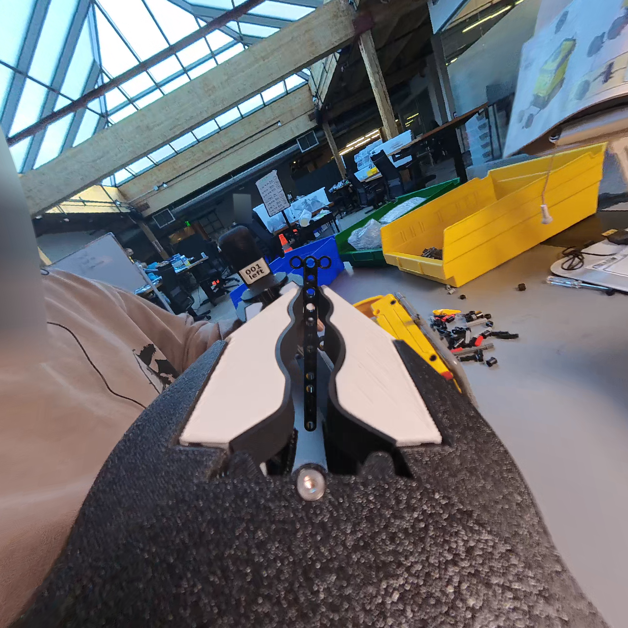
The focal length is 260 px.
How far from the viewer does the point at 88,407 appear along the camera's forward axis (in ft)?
0.864

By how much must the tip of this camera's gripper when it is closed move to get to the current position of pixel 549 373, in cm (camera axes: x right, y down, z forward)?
(21.0, 6.8, 8.2)

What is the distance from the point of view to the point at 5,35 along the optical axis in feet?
11.541

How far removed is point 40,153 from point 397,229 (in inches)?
276.94

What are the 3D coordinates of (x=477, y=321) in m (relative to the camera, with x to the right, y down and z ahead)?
(0.204, 0.009, 0.329)

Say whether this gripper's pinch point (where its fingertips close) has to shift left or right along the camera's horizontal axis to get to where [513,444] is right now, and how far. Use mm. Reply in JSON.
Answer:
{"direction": "right", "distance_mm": 152}

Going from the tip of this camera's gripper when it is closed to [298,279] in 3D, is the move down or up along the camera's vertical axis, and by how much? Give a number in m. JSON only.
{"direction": "up", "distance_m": 0.032}

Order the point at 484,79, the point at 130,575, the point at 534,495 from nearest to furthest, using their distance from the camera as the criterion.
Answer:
the point at 130,575 < the point at 534,495 < the point at 484,79

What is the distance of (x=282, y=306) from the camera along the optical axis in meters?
0.114

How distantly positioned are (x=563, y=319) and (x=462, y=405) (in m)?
0.304

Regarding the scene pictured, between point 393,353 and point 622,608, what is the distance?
6.82 inches

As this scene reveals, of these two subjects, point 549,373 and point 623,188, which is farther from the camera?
point 623,188

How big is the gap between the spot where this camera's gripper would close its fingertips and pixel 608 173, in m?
0.792

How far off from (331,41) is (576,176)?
6.075 m

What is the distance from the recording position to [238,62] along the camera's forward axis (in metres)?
4.427

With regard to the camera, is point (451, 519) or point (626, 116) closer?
point (451, 519)

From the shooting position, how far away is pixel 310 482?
0.052 meters

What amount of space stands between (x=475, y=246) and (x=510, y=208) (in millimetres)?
70

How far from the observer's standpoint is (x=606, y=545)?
0.460 ft

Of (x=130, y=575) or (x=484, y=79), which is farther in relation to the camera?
(x=484, y=79)

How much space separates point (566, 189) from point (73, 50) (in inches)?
263.78

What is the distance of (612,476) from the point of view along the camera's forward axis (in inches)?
6.36

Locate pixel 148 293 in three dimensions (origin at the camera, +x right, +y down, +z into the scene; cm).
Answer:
(-196.1, -24.7, 313.2)

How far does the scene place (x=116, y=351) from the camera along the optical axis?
13.49 inches

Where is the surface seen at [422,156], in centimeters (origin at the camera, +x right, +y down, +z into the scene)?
(150.8, -219.0, 366.3)

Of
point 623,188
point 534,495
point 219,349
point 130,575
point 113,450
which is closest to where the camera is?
point 130,575

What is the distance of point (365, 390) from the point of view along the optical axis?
0.076 metres
